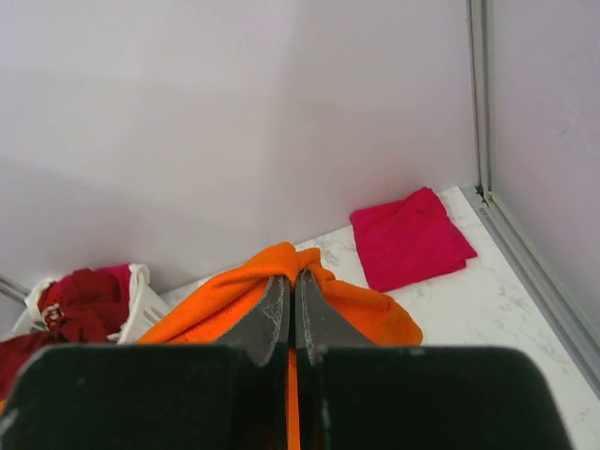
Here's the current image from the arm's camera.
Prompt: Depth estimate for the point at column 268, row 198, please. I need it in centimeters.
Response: 83.9 cm

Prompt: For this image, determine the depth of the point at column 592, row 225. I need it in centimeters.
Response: 51.0 cm

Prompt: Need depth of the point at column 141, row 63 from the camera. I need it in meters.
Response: 0.607 m

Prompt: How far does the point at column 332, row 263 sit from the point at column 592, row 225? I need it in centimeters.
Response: 50.1 cm

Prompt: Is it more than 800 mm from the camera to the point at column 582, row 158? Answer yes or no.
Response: No

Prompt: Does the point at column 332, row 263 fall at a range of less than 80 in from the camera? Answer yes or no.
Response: Yes

